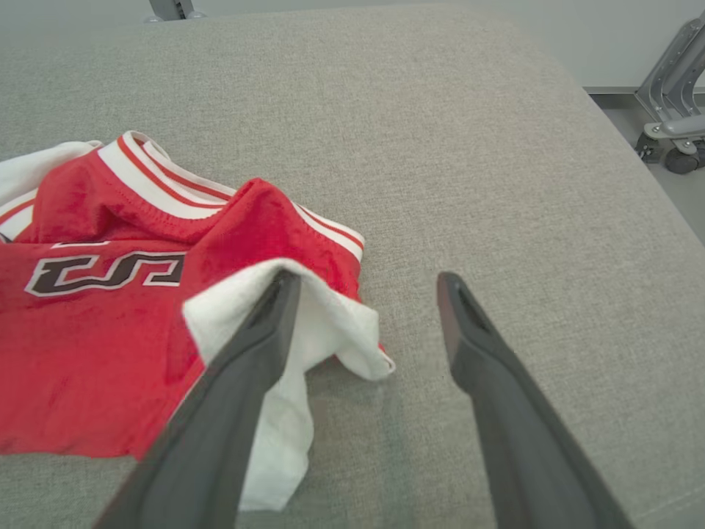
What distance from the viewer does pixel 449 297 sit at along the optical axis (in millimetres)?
94

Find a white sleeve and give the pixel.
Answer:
(314, 323)

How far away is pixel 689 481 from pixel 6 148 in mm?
449

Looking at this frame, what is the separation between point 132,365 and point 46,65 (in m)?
0.295

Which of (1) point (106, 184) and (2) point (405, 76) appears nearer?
(1) point (106, 184)

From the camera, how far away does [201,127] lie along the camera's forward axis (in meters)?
0.255

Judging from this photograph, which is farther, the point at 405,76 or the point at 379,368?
the point at 405,76

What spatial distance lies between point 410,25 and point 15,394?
40.4 centimetres

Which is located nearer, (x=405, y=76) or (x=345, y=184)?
(x=345, y=184)

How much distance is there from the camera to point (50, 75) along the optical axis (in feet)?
0.963

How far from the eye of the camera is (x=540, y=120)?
0.276 meters

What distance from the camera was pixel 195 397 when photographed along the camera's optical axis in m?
0.069

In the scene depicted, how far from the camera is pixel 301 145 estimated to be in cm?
24.9

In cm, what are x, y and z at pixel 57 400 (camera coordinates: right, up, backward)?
(-13.4, -6.2, -16.6)

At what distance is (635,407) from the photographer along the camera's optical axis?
0.174 m

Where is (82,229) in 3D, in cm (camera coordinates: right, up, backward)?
(-13.0, 1.7, -17.6)

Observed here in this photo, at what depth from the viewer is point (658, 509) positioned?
15.4 cm

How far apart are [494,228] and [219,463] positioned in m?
0.203

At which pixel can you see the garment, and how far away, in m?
(50,330), 0.177 m
